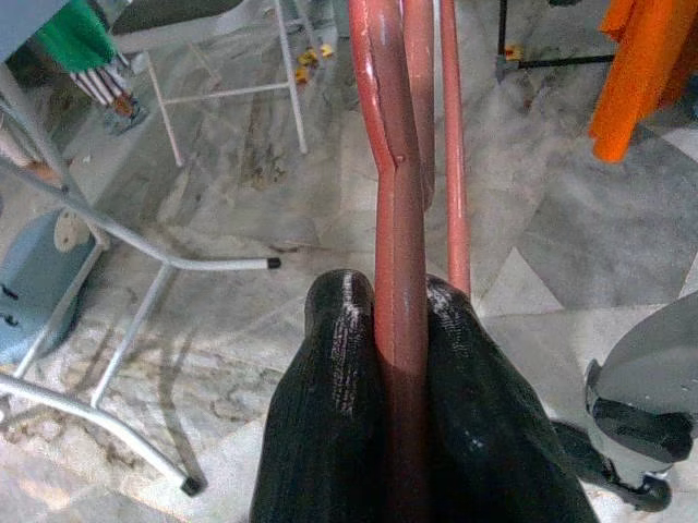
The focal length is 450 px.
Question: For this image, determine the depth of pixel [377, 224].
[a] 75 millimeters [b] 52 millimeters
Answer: [a] 75 millimeters

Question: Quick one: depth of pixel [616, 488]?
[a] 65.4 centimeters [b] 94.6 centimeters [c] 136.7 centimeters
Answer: [a] 65.4 centimeters

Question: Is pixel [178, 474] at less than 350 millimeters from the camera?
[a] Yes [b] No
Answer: [b] No

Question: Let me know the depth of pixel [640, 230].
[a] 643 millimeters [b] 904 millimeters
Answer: [b] 904 millimeters

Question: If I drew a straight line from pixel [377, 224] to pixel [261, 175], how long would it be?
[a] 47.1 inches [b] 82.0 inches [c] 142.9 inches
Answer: [a] 47.1 inches

